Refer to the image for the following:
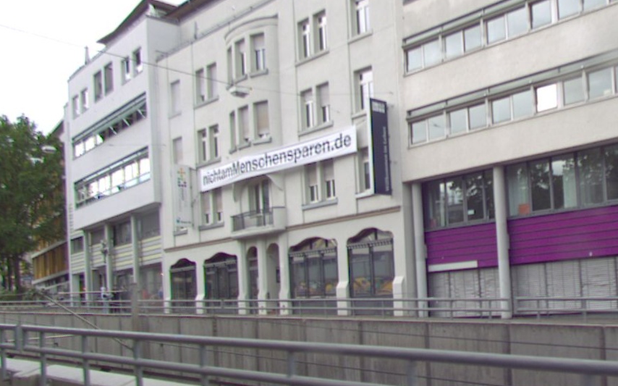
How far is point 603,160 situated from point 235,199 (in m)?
20.3

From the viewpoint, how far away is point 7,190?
75.7 m

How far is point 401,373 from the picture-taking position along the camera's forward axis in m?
14.5

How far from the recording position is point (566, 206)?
25.9 m

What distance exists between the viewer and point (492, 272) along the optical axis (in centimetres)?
2787

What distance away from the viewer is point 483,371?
12894 mm

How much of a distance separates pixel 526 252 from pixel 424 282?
5.16 meters

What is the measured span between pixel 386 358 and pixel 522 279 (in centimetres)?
1348

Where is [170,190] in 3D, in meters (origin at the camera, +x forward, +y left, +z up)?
(46.19, 8.13, 0.02)

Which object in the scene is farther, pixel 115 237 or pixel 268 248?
pixel 115 237

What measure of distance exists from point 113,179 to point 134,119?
500cm

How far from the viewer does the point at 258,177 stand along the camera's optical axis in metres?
37.9

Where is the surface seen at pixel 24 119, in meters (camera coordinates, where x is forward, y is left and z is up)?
(76.57, 26.51, 6.53)

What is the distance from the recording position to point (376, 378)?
49.6ft

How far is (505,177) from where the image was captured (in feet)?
91.4

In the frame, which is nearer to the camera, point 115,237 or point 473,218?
point 473,218

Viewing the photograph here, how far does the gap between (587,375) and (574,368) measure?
0.93 feet

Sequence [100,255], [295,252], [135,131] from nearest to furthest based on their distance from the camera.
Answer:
[295,252] → [135,131] → [100,255]

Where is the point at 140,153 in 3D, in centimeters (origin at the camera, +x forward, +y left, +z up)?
(4870, 1026, 224)

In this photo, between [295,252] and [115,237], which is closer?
[295,252]

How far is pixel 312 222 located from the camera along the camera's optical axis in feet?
117

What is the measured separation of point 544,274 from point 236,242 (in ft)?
61.9

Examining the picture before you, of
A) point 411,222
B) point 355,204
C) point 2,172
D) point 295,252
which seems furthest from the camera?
point 2,172
